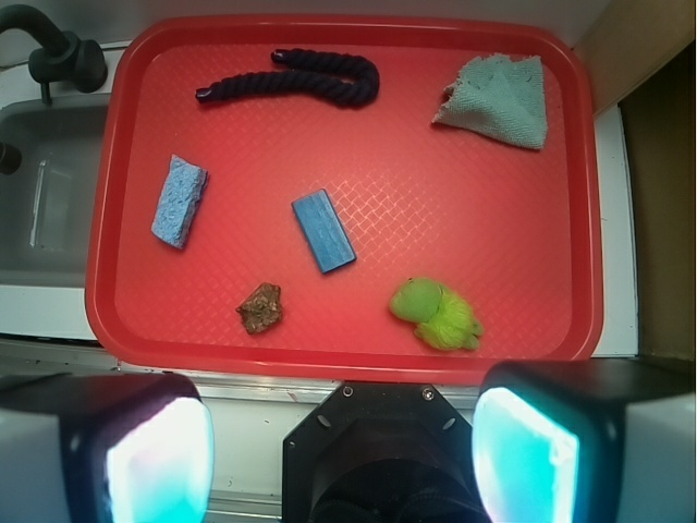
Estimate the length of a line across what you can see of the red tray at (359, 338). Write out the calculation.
Real size ~ 41.5 cm
Edge pixels: (99, 187), (598, 208)
Size in the image = sqrt((598 - 99)**2 + (208 - 187)**2) = 499 px
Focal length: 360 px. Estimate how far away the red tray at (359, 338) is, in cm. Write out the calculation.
Depth = focal length * real size / size in the image = 360 * 41.5 / 499 = 29.9 cm
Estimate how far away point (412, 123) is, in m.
0.30
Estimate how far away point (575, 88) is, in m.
0.29
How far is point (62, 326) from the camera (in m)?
0.30
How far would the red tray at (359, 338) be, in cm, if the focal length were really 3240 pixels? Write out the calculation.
Depth = focal length * real size / size in the image = 3240 * 41.5 / 499 = 269.5 cm
